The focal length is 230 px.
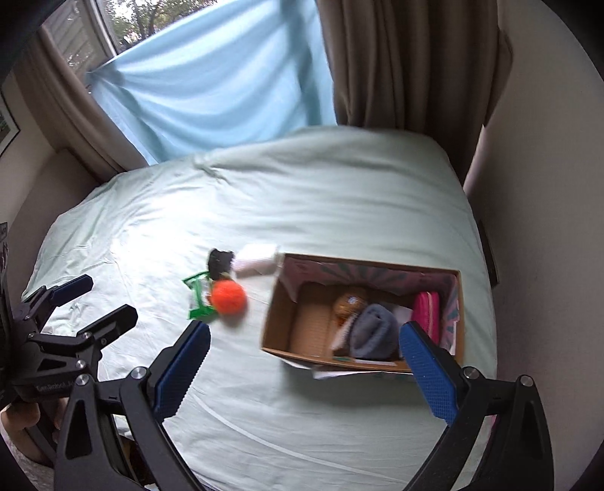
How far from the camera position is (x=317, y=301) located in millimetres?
436

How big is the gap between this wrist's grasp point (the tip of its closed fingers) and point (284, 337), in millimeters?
291

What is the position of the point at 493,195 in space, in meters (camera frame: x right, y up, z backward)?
(0.601, 0.193, -0.524)

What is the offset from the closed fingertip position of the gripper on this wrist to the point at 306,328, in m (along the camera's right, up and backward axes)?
(0.006, -0.095, -0.288)

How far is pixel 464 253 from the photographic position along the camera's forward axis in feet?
1.34

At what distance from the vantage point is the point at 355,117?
63.4 centimetres

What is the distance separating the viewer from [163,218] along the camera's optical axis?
674 mm

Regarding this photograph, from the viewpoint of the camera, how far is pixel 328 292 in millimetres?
439

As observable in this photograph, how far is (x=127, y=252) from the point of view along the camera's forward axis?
640 mm

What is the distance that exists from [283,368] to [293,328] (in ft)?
0.26

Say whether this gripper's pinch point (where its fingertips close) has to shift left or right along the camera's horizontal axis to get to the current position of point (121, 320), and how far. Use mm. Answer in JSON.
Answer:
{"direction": "left", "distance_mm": 131}

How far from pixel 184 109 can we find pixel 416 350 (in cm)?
121.4

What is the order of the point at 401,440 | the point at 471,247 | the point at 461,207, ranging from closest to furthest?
the point at 401,440 < the point at 471,247 < the point at 461,207

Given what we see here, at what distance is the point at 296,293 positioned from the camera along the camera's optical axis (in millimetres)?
438

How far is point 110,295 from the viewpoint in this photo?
22.27 inches

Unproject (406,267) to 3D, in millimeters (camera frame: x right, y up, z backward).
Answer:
(164, -16, -343)

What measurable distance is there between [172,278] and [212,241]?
0.15 meters

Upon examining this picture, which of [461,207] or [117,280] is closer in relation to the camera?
[461,207]

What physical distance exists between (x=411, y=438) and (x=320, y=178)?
2.060 feet

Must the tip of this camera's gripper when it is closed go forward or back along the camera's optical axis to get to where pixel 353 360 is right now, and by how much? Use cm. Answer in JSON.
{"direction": "forward", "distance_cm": 20.3}

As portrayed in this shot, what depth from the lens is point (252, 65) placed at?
66.2 centimetres

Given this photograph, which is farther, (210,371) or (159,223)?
(159,223)

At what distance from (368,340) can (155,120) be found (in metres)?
1.32

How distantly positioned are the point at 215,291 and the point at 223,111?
0.85 metres

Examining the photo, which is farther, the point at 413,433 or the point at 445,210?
the point at 445,210

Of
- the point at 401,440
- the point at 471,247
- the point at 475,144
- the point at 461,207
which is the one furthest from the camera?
the point at 475,144

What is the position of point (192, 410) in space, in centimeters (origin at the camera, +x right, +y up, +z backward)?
(-23.2, -32.2, -36.9)
